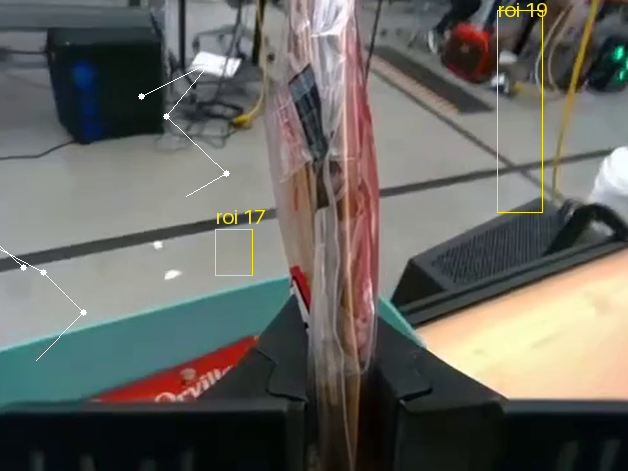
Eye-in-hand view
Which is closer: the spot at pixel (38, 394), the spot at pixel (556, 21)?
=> the spot at pixel (38, 394)
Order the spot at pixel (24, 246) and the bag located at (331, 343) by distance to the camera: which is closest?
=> the bag located at (331, 343)
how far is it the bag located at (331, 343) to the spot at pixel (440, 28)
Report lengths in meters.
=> 5.0 m
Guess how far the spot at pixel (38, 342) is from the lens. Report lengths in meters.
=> 0.2 m
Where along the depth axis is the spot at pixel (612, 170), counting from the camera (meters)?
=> 1.5 m
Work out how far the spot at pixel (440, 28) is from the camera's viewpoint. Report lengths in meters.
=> 4.4 m
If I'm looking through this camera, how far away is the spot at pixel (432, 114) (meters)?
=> 3.3 m
